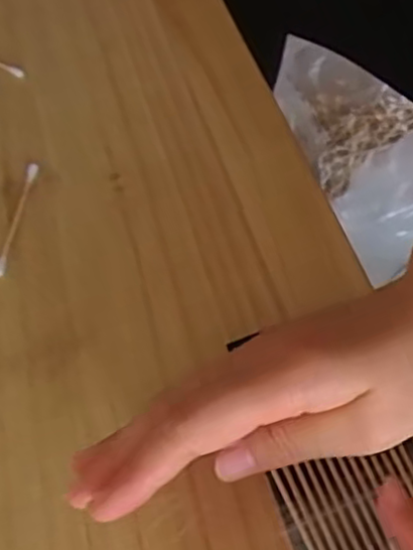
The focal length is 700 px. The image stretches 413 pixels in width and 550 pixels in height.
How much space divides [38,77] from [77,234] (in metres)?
0.126

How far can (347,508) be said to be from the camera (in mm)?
273

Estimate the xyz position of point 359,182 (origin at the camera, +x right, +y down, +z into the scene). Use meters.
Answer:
(0.215, -0.130, 0.961)

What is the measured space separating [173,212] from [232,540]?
0.549 feet

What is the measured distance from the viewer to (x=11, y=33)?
0.455 m

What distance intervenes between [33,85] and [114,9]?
0.079m

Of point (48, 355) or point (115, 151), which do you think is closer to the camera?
point (48, 355)

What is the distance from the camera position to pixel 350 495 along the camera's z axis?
0.903 ft

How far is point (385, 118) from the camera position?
3.328 feet

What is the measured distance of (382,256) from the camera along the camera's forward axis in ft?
2.715

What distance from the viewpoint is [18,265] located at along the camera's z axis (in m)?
0.363

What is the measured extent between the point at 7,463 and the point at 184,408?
0.358 ft

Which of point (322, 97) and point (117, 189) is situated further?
point (322, 97)

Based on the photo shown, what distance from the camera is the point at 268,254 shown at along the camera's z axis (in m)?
0.343

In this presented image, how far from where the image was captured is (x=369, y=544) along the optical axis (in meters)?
0.268

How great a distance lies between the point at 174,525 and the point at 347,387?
0.101m

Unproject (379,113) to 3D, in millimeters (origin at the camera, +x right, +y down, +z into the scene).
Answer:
(260, -244, 1025)

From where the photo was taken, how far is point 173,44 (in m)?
0.444

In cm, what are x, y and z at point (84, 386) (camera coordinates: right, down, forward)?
(-5.5, 5.1, 32.5)

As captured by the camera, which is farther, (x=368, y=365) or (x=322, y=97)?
(x=322, y=97)

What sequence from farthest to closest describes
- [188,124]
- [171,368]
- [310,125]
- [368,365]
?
[310,125] > [188,124] > [171,368] > [368,365]

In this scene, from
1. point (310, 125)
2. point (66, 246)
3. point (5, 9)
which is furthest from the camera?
point (310, 125)
